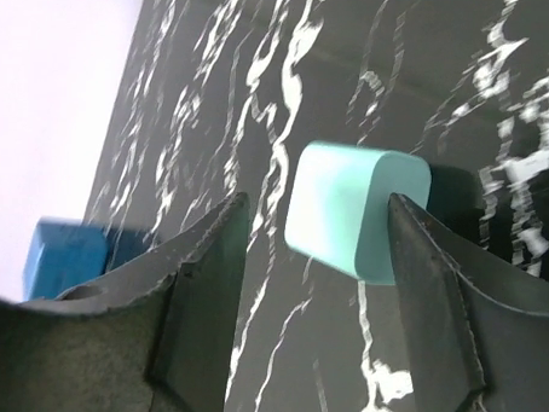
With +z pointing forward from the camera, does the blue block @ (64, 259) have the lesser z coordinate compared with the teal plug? no
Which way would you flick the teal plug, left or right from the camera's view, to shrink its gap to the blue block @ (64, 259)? left
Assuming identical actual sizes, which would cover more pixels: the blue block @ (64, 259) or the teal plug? the teal plug
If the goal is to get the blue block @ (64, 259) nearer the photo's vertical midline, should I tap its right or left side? left
